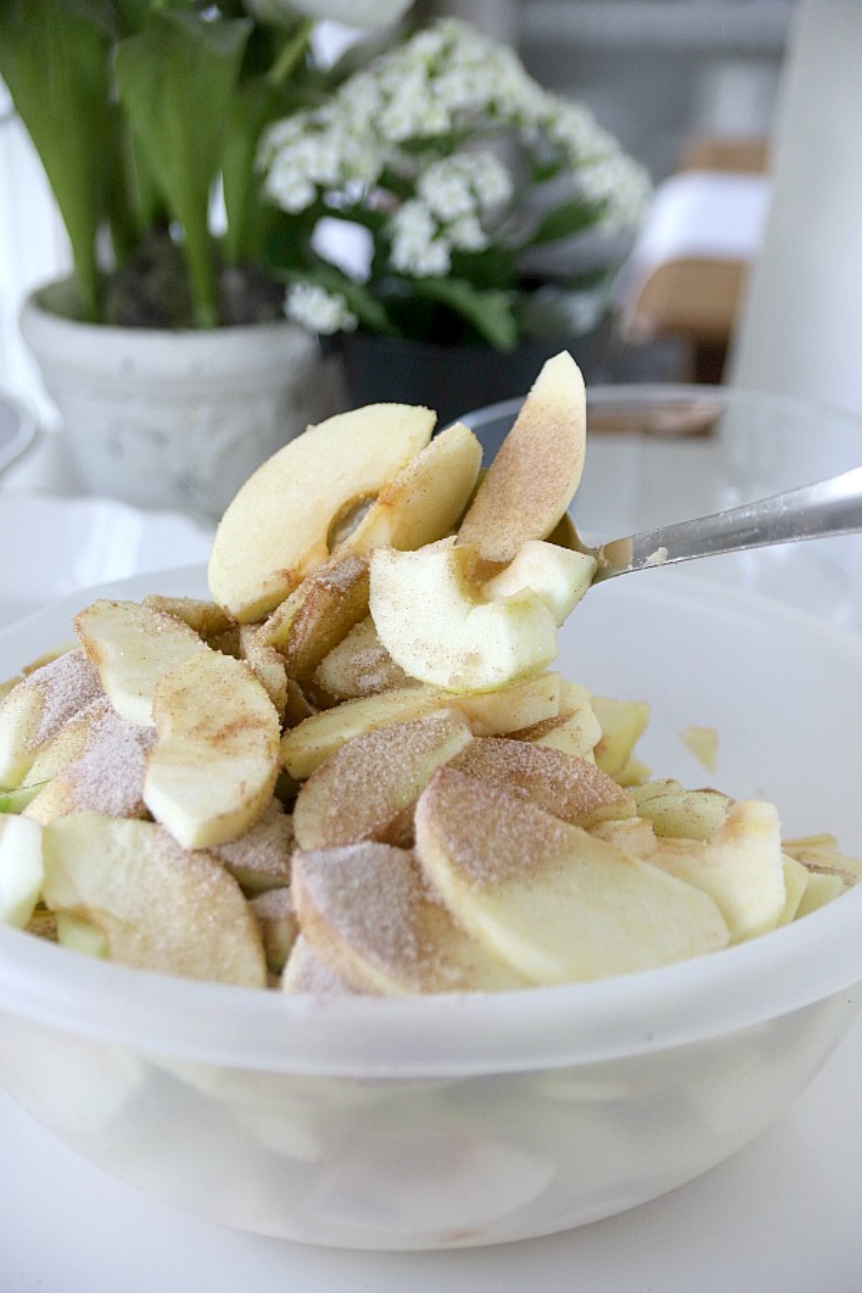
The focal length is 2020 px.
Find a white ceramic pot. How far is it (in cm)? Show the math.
Pixel: (173, 401)
Edges: (46, 387), (325, 413)
Apparent size = √((325 - 46)² + (413 - 387)²) = 280 px
Actual size ≈ 12.1 cm
Distance = focal length · actual size / apparent size = 2020 · 12.1 / 280 = 87.3 cm
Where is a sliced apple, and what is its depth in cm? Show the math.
Pixel: (553, 888)
Edges: (415, 822), (708, 951)
Apparent size = √((708 - 415)² + (951 - 822)²) = 320 px
Actual size ≈ 8.1 cm
Distance = focal length · actual size / apparent size = 2020 · 8.1 / 320 = 51.1 cm
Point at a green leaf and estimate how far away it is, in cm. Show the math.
Pixel: (183, 121)
Edges: (171, 9), (200, 325)
Apparent size = √((200 - 171)² + (325 - 9)²) = 317 px
Actual size ≈ 12.8 cm
Distance = focal length · actual size / apparent size = 2020 · 12.8 / 317 = 81.6 cm
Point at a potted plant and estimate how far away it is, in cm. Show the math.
Pixel: (447, 220)
Edges: (358, 68), (536, 369)
Apparent size = √((536 - 358)² + (369 - 68)²) = 350 px
Actual size ≈ 15.3 cm
Distance = focal length · actual size / apparent size = 2020 · 15.3 / 350 = 88.3 cm
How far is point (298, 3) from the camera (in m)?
0.812
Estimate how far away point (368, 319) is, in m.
0.866
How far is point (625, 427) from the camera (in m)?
0.868
